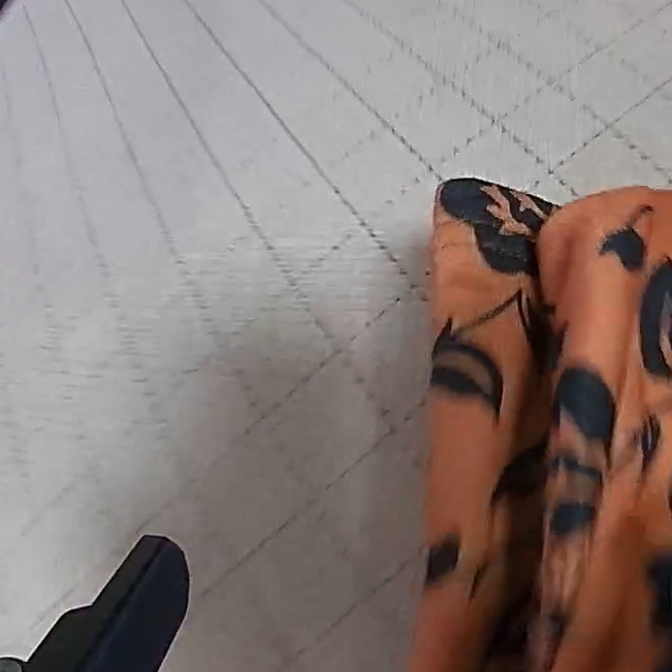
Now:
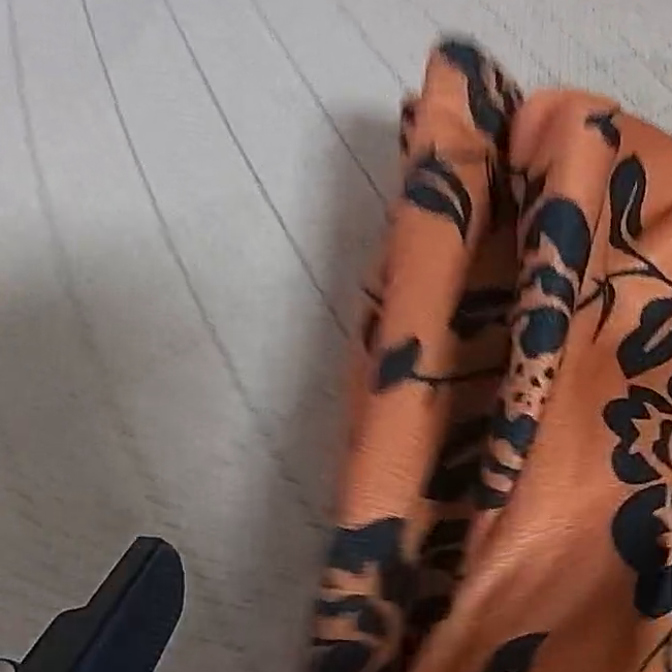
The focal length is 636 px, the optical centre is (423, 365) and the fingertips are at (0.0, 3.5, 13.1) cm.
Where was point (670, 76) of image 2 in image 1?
out of view
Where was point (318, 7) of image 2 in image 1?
[356, 123]
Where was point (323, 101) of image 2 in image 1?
[376, 232]
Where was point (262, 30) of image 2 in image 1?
[308, 167]
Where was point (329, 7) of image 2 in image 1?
[366, 119]
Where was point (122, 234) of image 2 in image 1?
[216, 408]
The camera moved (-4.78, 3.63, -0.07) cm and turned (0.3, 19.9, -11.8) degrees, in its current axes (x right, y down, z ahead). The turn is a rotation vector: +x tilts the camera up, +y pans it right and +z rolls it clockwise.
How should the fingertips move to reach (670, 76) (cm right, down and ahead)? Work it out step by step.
Match in image 1: out of view, so can't triangulate
Depth ≈ 27.4 cm
Right of the camera ≈ 12.2 cm
Down from the camera ≈ -14.3 cm
From the fingertips = (right, down, depth) - fingertips = (12.2, -14.3, 27.4) - (0.0, 3.5, 13.1) = (12.2, -17.8, 14.3) cm
Is that point where the fingertips would close? no
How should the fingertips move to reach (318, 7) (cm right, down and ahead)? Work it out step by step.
Match in image 1: (356, 123)
Lens distortion: too large to triangulate
Depth ≈ 23.5 cm
Right of the camera ≈ -4.4 cm
Down from the camera ≈ -15.1 cm
From the fingertips = (right, down, depth) - fingertips = (-4.4, -15.1, 23.5) - (0.0, 3.5, 13.1) = (-4.4, -18.6, 10.4) cm
Is that point where the fingertips would close? no
